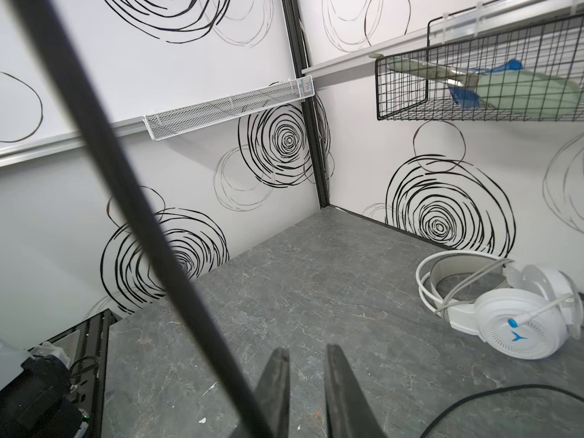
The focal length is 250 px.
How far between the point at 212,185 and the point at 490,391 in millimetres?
722

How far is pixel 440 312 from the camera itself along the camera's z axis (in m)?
0.402

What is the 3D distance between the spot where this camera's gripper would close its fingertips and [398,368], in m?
0.351

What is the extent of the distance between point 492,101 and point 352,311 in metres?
0.379

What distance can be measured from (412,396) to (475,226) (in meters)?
0.385

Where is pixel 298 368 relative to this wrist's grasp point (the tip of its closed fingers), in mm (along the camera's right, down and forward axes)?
(8, 181, 310)

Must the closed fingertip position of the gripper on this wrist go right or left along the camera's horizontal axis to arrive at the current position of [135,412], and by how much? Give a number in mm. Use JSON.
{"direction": "left", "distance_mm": 254}

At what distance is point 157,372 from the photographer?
467mm

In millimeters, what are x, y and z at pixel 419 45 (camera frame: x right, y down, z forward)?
(246, -311, 452)

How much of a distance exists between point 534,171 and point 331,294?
0.431 meters

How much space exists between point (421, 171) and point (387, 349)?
1.352ft

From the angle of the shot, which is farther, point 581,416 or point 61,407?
point 61,407

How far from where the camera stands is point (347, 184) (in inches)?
33.37

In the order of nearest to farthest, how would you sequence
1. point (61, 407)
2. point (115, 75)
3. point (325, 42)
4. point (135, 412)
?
point (61, 407), point (135, 412), point (115, 75), point (325, 42)

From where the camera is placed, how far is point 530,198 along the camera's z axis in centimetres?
42.9

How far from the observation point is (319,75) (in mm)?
693

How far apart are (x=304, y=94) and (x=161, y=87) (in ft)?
1.201

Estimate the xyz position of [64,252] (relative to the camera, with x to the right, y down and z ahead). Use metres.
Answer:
(-0.526, 0.072, 0.600)

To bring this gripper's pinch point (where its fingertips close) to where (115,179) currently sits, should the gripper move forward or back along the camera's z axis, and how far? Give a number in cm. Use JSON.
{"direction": "back", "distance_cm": 5.1}

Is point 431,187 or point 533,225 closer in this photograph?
point 533,225

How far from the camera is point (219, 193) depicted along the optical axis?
75.3 centimetres

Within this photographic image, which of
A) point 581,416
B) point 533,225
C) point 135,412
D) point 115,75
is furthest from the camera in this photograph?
point 115,75

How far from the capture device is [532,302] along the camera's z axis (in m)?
0.294

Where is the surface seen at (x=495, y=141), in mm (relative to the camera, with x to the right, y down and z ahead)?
(392, -139, 447)

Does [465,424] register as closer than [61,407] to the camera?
Yes

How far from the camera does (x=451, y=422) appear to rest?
29.5 cm

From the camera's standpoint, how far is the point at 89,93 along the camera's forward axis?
0.042m
